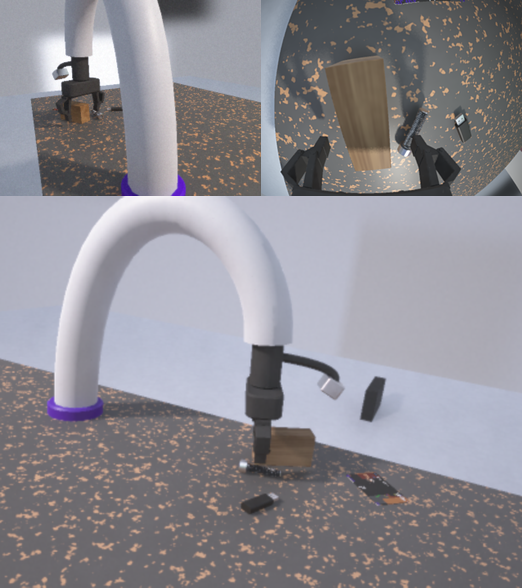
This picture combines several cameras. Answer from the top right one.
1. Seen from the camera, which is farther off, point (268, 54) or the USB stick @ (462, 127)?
point (268, 54)
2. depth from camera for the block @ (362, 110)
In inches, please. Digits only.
2.9
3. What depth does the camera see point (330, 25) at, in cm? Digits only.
9.2
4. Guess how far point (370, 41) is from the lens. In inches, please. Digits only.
4.1
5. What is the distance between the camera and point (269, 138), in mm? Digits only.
914
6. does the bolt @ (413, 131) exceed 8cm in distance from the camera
Yes.
